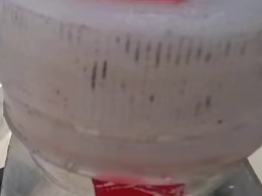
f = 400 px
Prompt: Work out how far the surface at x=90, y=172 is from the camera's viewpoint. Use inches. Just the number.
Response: 2

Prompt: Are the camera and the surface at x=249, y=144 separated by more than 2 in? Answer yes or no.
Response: yes

